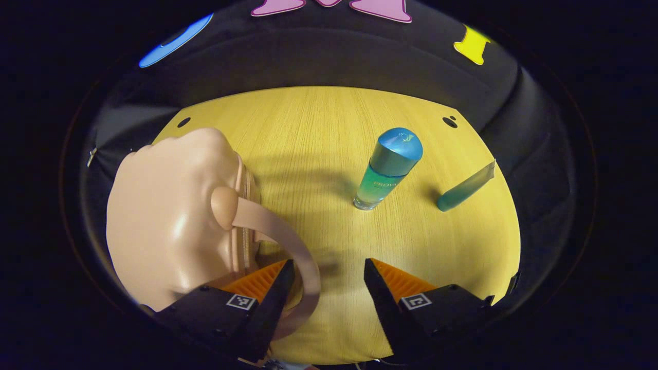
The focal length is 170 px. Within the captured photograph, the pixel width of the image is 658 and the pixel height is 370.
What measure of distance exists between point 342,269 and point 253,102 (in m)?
0.480

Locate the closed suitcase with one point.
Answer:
(165,216)

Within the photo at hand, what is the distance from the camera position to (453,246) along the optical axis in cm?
20.7

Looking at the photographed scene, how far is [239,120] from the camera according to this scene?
1.069 ft

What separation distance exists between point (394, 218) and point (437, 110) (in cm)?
49.0

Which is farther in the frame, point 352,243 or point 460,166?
point 460,166

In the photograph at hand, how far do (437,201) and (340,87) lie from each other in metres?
0.445

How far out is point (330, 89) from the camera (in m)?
0.404

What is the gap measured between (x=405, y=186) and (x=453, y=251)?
0.162 meters

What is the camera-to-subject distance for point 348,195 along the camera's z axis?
9.67 inches

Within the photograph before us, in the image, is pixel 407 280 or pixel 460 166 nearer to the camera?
pixel 407 280

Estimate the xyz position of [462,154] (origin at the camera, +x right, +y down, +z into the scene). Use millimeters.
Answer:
(364, -105, 327)

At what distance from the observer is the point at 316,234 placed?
0.213 metres

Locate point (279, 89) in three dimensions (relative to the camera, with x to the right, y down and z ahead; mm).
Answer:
(-145, -341, 397)

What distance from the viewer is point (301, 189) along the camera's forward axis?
0.245 meters

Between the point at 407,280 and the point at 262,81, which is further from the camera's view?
the point at 262,81

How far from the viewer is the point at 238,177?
6.04 inches

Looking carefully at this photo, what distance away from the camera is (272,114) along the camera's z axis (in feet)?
1.105
